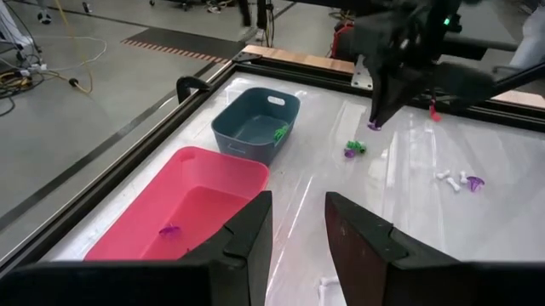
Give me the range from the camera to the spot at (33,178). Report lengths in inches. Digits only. 59.2
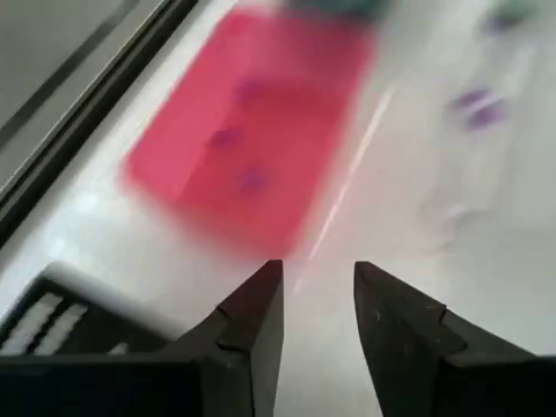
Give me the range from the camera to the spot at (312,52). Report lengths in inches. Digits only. 12.4
